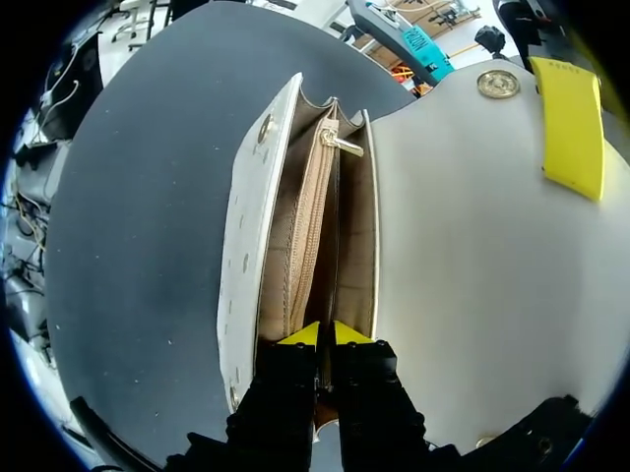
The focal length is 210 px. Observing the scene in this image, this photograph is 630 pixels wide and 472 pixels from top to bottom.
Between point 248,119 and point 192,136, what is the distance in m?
0.066

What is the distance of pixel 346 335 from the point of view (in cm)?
9.2

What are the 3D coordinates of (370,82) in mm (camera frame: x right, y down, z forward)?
(100, -356, 348)

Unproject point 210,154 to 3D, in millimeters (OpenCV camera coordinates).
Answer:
(-110, -86, 165)

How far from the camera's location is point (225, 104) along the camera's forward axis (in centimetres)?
17.5

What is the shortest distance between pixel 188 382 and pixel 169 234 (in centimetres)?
13.3

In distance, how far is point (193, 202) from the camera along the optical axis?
0.154 meters

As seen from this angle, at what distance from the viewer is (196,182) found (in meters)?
0.157

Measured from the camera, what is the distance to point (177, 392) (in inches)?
4.56

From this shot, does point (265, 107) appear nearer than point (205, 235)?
No

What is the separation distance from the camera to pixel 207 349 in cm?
14.4

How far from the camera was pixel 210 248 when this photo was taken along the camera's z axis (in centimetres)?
16.0

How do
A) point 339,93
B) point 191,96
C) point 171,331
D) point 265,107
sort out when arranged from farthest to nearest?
point 339,93
point 265,107
point 191,96
point 171,331

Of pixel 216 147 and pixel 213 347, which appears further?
pixel 216 147

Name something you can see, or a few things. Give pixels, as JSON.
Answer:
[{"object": "zipped inner pocket", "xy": [312, 225]}]

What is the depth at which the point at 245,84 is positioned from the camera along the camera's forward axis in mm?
189

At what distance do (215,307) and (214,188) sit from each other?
0.106m

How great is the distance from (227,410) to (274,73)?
0.413 meters
